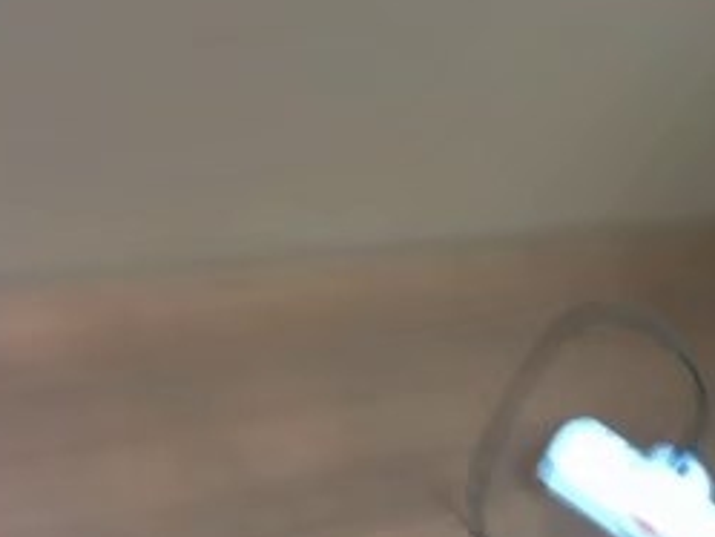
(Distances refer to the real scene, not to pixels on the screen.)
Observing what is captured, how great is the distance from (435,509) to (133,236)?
273 mm

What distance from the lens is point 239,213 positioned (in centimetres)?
69.0

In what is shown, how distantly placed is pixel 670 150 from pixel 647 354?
0.196 meters

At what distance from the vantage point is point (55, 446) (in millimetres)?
580

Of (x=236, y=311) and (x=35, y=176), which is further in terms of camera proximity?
(x=236, y=311)

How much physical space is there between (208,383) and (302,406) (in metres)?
0.062

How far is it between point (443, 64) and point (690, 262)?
1.127 ft

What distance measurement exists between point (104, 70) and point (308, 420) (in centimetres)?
24.0

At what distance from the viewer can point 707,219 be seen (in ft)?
2.976

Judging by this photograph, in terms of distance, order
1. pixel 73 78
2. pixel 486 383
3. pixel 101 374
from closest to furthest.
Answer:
pixel 73 78 → pixel 101 374 → pixel 486 383

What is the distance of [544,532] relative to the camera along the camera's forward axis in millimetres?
592

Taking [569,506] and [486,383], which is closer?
[569,506]

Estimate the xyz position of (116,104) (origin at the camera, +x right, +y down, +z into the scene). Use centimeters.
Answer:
(-13.5, -9.3, 59.5)

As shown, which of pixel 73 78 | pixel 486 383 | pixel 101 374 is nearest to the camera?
pixel 73 78

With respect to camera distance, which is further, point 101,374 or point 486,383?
point 486,383

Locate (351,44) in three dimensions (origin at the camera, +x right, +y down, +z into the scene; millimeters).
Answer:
(0, -140, 618)

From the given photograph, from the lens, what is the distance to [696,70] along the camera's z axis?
74.8 centimetres

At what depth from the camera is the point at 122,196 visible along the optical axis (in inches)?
25.37

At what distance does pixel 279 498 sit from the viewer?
1.903ft

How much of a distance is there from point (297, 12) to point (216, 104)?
0.077m

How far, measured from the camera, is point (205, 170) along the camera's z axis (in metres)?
0.653

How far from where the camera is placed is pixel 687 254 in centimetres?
85.7

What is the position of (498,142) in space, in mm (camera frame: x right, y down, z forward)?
(110, -97, 727)
